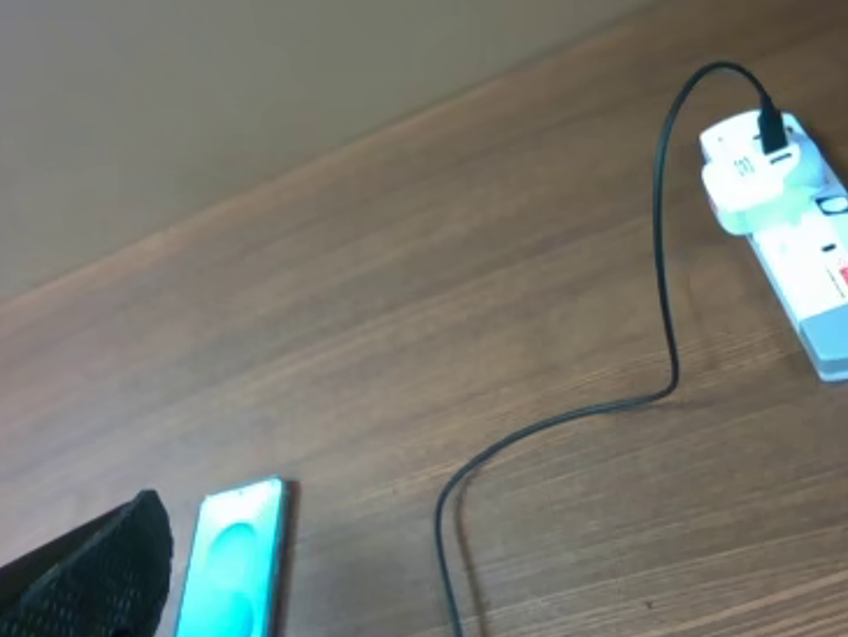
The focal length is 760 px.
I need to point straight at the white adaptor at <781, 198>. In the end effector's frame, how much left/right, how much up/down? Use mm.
Move the gripper 145mm to the right and 79mm down.
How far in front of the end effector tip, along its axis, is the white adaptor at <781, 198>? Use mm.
Something like 354mm.
